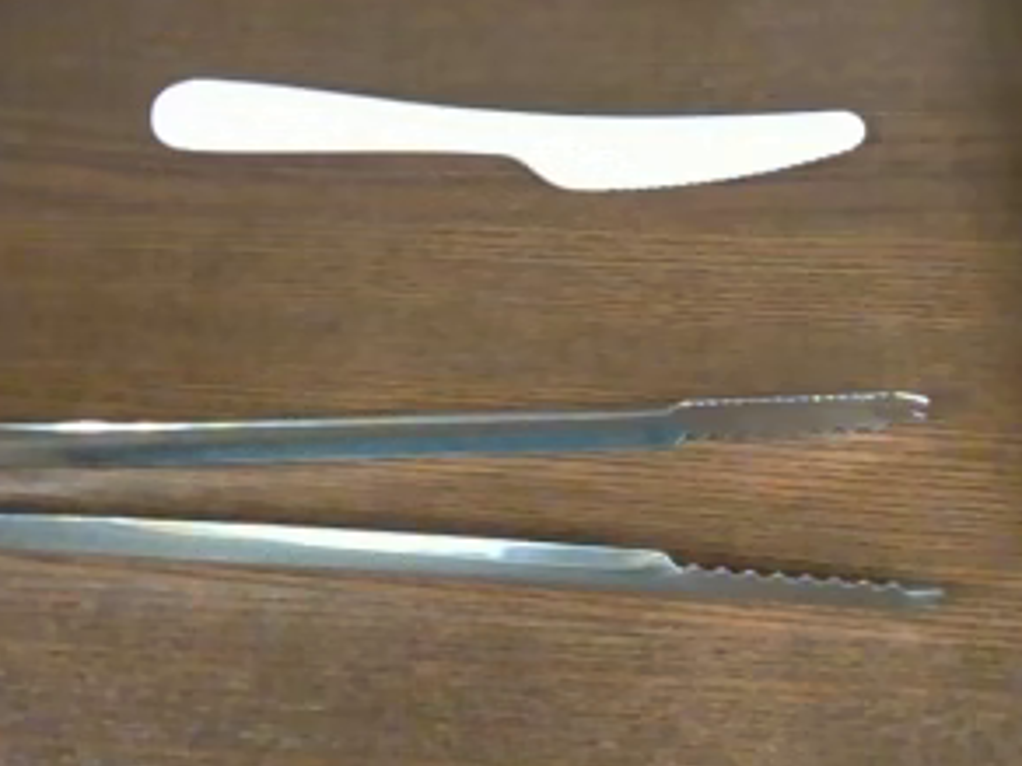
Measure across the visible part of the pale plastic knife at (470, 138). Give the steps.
Physical size ≈ 16.9 cm
Opposite edges: (151, 121), (819, 157)
Size in pixels = √((819 − 151)² + (157 − 121)²) = 669 px
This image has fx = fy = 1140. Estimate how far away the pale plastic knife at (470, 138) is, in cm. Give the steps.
Distance from the camera = focal length × physical size ÷ size in pixels = 1140 × 16.9 ÷ 669 = 28.8 cm
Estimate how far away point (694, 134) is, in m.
0.267
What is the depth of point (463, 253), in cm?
25.7
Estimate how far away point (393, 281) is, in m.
0.256
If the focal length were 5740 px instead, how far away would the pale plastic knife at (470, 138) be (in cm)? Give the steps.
Distance from the camera = focal length × physical size ÷ size in pixels = 5740 × 16.9 ÷ 669 = 145.0 cm
